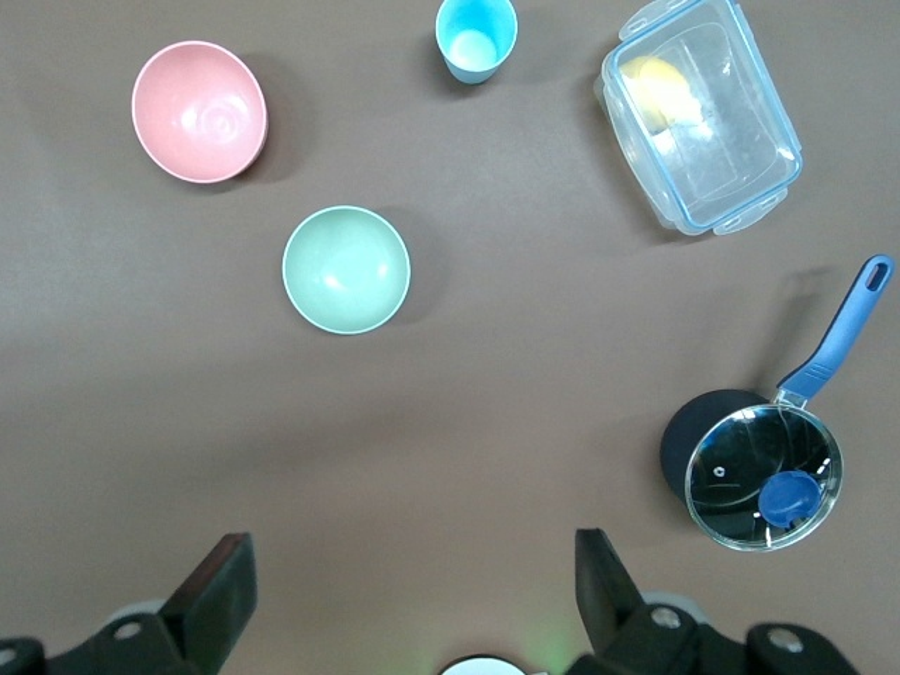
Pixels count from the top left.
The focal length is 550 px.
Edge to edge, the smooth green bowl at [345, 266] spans 14 centimetres.
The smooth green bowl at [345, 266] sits 62 centimetres from the camera.
